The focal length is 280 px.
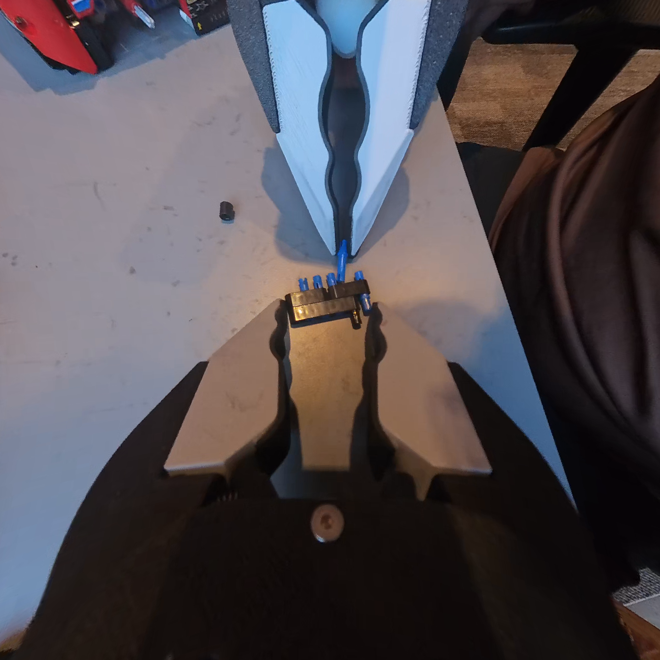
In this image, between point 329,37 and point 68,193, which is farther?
point 68,193

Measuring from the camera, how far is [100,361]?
13.9 cm

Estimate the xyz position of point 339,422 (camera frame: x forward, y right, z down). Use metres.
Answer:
(0.142, 0.005, 0.048)

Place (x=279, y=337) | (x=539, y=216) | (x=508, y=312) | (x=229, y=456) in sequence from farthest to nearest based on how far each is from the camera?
(x=539, y=216) > (x=508, y=312) > (x=279, y=337) > (x=229, y=456)

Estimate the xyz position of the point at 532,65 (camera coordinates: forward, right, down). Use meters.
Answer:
(1.229, 0.898, -1.175)

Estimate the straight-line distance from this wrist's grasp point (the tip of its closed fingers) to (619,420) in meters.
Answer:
0.227

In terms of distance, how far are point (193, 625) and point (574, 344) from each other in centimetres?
25.9

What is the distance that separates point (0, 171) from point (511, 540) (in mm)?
279

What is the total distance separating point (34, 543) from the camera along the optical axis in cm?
11.9

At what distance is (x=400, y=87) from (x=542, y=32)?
0.253 meters

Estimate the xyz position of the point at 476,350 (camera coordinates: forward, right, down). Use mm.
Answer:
(158, 83, 11)

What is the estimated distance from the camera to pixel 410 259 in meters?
0.169

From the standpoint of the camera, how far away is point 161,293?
151 mm

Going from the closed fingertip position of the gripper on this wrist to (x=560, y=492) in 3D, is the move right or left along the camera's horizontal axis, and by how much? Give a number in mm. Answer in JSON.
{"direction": "right", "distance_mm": 49}

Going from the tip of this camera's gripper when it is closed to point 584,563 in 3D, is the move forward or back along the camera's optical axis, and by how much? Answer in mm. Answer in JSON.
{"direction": "back", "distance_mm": 104}

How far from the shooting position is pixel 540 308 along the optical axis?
0.227m

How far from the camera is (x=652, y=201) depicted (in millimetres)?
160

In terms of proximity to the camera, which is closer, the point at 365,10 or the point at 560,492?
the point at 560,492

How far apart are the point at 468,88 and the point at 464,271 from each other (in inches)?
58.08

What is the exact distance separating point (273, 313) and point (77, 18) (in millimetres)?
216

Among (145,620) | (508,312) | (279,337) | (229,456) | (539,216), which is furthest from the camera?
(539,216)

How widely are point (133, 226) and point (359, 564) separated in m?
0.190

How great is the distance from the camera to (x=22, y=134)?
166 mm

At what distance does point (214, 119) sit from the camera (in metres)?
0.181

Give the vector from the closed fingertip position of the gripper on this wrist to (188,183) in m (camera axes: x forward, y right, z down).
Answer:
(0.016, -0.086, -0.074)

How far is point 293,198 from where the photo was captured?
0.565 feet

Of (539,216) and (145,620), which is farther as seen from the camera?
(539,216)
